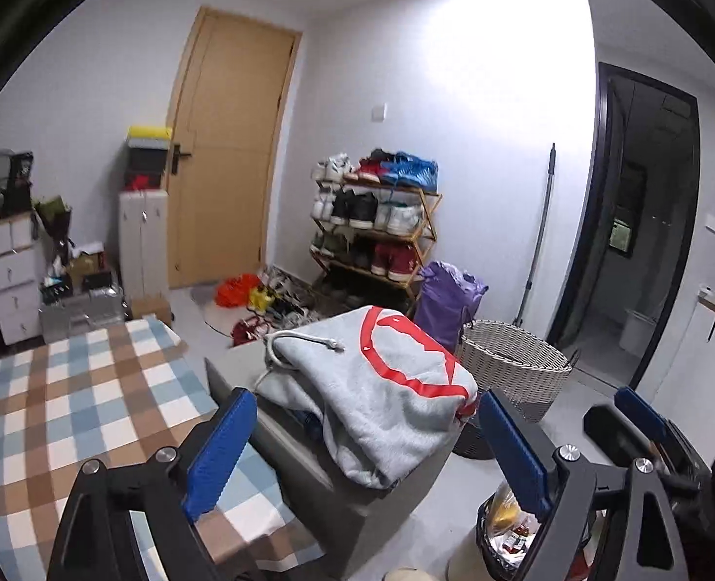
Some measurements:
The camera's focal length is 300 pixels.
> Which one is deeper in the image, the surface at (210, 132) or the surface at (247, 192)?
surface at (247, 192)
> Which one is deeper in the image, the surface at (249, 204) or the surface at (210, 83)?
surface at (249, 204)
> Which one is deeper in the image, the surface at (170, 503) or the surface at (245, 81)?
surface at (245, 81)
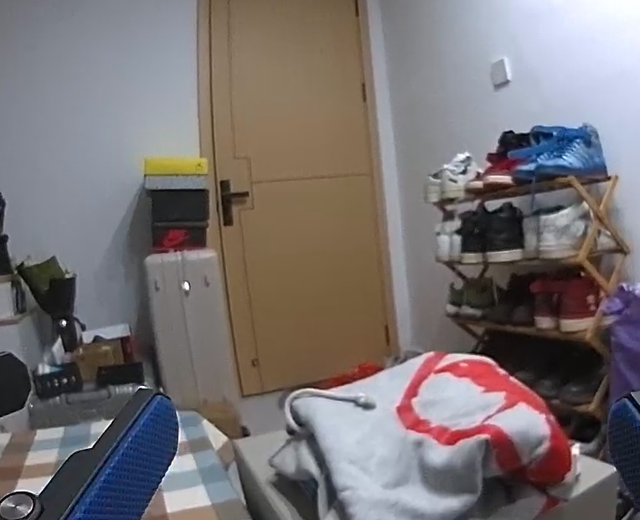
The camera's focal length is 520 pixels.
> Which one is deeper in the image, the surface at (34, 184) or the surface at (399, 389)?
surface at (34, 184)
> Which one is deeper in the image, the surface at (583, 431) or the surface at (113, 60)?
surface at (113, 60)
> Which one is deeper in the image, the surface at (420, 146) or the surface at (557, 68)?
surface at (420, 146)
